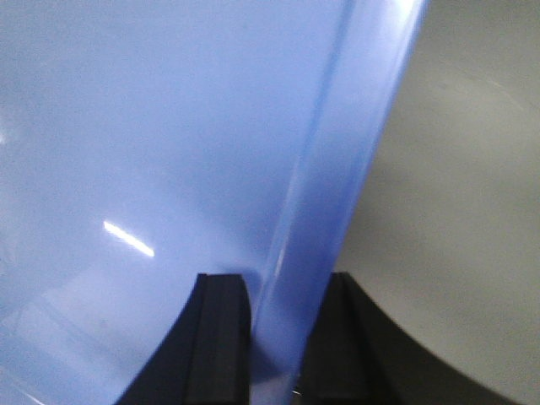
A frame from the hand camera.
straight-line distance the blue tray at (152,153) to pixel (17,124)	5.8 cm
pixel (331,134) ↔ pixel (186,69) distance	6.1 cm
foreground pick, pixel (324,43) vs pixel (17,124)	pixel (324,43)
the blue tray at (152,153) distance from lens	14.4 cm
